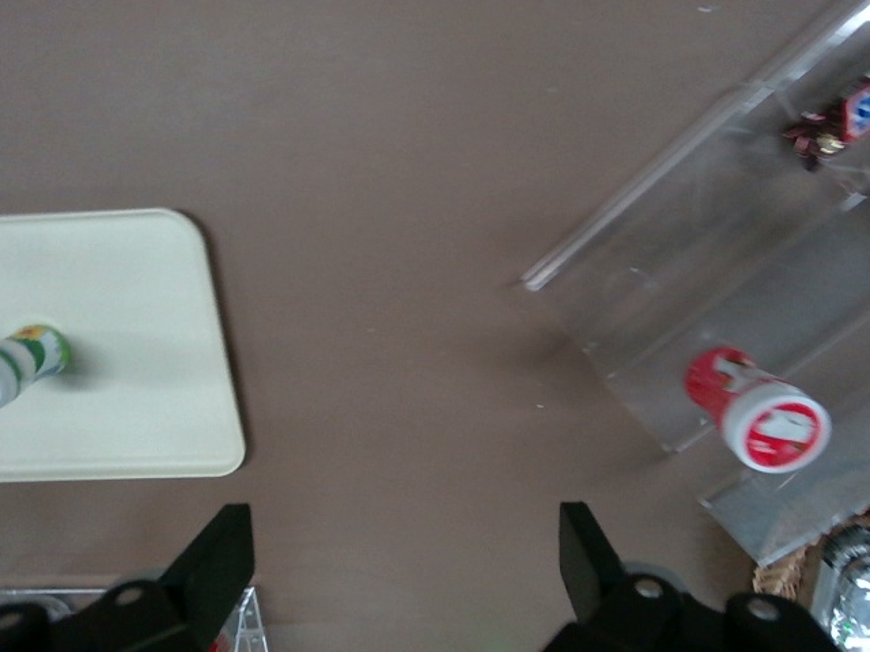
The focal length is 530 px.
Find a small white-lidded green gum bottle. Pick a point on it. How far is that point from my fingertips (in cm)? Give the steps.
Where the fingertips would meet: at (408, 506), depth: about 15.5 cm
Small white-lidded green gum bottle: at (34, 353), depth: about 45.7 cm
Forward = object depth - fingertip depth = 45.7 - 15.5 = 30.2 cm
Right of the fingertips: about -34.8 cm
Down from the fingertips: about -2.9 cm
Straight-line distance = sqrt(forward^2 + right^2 + down^2) = sqrt(30.2^2 + (-34.8)^2 + (-2.9)^2) = 46.2 cm
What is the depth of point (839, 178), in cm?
41.4
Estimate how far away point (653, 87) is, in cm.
40.3
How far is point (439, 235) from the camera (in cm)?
44.8
